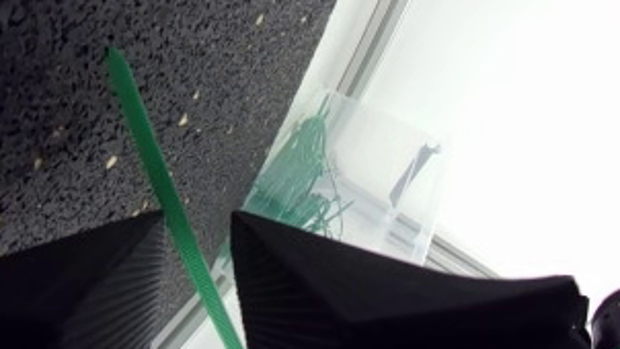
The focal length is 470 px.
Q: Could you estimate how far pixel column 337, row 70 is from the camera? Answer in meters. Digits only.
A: 0.619
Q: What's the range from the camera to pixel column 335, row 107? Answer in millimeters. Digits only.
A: 565
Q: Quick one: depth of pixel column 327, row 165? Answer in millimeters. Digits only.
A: 481
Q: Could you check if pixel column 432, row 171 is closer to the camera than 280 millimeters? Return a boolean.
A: false
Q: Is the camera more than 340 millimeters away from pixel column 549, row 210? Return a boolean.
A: true
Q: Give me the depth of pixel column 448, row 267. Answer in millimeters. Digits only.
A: 813
